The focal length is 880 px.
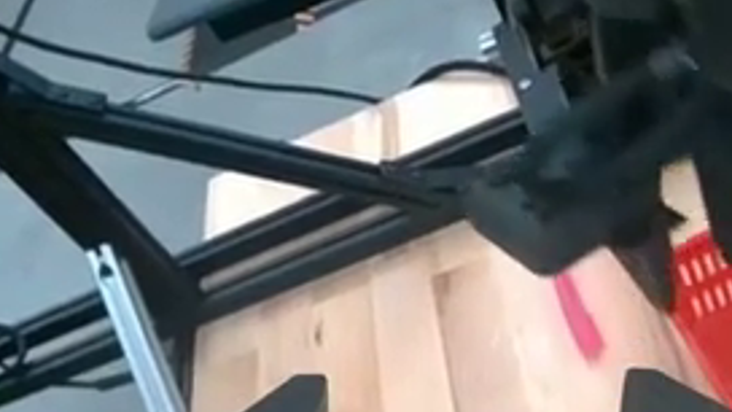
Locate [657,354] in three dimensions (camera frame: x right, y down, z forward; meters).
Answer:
(0.169, 0.086, 0.493)

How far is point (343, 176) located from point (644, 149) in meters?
0.320

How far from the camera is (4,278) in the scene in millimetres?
2573

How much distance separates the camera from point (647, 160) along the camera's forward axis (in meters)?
0.316

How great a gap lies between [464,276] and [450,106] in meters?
0.191

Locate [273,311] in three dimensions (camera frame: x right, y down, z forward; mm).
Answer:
(-71, 82, 671)

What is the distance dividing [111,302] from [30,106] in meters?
0.156

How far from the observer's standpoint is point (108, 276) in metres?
0.638

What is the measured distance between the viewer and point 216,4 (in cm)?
94.8

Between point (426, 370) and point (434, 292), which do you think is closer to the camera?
point (426, 370)

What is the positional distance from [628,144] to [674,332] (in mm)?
218

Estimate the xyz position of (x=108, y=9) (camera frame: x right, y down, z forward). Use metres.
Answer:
(-1.046, -0.797, 3.649)

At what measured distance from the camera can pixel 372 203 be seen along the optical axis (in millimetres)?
632

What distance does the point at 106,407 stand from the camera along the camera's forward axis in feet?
6.464

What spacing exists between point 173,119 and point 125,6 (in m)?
3.188

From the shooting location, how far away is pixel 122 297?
0.634m

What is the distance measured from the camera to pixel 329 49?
7.885 feet

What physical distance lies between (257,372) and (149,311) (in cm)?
10.3

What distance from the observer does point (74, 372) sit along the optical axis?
72.7 centimetres
